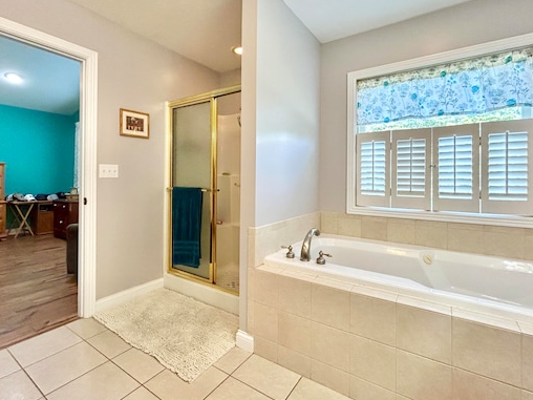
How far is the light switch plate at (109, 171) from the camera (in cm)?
212.9
